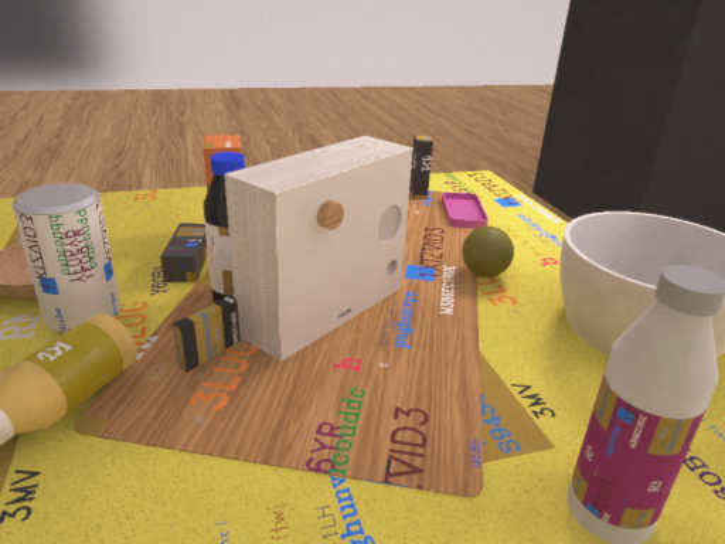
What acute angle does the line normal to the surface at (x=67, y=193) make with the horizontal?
About 90°.
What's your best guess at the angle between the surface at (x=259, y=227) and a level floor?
About 90°.
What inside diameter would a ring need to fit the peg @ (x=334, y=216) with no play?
About 2.3 centimetres.
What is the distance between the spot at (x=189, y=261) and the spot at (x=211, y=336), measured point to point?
About 13.9 centimetres.
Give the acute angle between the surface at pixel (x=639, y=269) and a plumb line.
About 18°.
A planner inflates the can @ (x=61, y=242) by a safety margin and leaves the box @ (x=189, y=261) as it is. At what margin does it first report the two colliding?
About 5.4 centimetres.
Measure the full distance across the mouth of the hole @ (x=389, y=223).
About 3.7 centimetres.
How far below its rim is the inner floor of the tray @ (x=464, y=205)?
About 1.0 centimetres.
